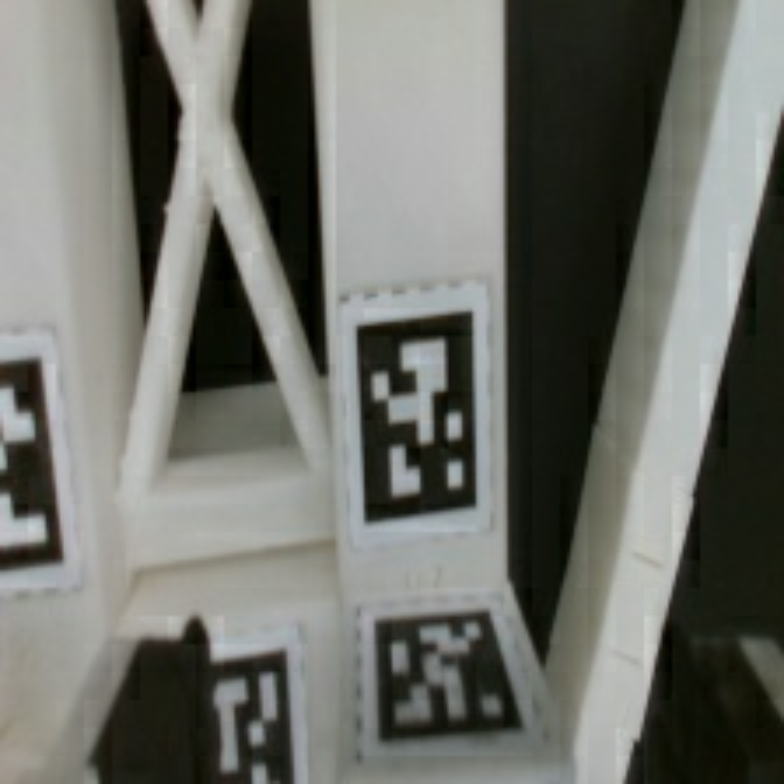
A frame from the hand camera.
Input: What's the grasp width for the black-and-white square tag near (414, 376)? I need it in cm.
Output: Looks like 2.4 centimeters.
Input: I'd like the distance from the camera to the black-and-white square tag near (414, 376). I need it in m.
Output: 0.090 meters.
